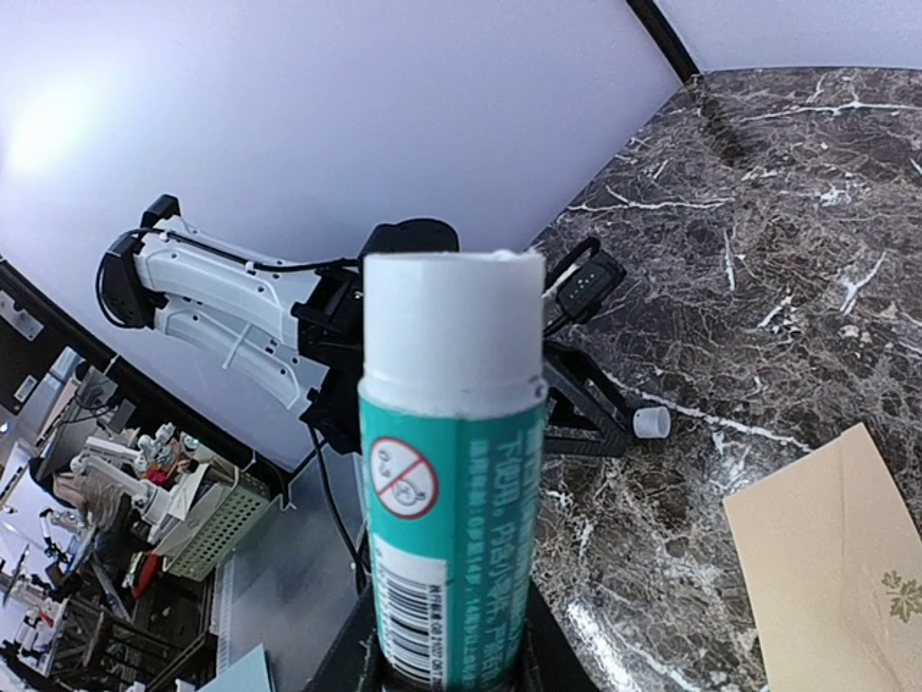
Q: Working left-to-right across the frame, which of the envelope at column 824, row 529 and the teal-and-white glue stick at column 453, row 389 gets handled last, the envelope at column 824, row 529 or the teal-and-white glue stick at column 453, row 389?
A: the envelope
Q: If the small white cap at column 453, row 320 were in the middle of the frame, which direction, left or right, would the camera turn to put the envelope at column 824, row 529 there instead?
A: right
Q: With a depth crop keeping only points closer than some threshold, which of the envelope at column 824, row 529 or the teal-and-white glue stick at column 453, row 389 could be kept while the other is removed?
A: the teal-and-white glue stick
